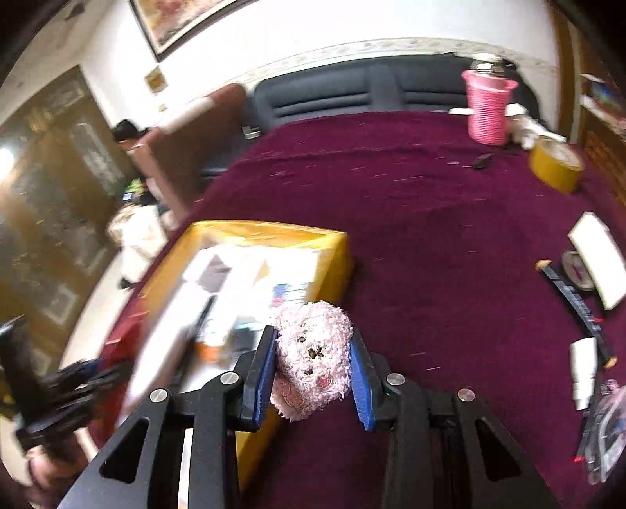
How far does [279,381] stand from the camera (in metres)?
0.105

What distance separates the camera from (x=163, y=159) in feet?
3.370

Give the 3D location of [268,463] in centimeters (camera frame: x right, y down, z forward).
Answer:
(-3.3, 16.1, 15.1)

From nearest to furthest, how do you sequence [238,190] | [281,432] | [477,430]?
[477,430], [281,432], [238,190]

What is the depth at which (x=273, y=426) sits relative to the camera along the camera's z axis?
6.42 inches

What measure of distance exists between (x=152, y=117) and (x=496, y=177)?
290.1 centimetres

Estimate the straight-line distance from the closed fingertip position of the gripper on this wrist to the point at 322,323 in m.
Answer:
0.019

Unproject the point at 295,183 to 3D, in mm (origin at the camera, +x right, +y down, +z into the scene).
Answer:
(-22, -145, 384)

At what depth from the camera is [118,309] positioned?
1.603 meters

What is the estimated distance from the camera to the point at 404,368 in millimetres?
173

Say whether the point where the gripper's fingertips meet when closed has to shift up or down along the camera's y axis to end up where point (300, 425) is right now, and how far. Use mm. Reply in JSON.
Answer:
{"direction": "down", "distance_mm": 90}

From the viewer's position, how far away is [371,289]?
0.227 metres

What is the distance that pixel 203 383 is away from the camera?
20.8 cm

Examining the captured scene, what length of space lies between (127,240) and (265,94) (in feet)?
4.715

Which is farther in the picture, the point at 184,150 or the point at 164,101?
the point at 164,101

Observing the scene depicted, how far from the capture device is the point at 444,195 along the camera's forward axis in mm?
274

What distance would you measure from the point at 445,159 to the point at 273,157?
34.7cm

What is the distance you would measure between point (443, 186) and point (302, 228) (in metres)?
0.212

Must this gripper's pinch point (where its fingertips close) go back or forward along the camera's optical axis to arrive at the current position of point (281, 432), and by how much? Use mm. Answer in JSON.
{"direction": "forward", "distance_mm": 38}

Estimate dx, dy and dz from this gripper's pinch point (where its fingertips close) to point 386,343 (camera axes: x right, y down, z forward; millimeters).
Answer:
(65, 26, 62)

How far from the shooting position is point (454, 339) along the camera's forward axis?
0.172 meters

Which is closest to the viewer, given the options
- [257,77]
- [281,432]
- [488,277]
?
[281,432]

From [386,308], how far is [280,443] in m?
0.152

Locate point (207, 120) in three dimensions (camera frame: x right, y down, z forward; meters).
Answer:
(-0.639, -0.941, 1.198)

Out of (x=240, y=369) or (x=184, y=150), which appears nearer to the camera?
(x=240, y=369)

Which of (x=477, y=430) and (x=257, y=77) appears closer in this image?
(x=477, y=430)

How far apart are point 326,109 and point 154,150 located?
1.008 m
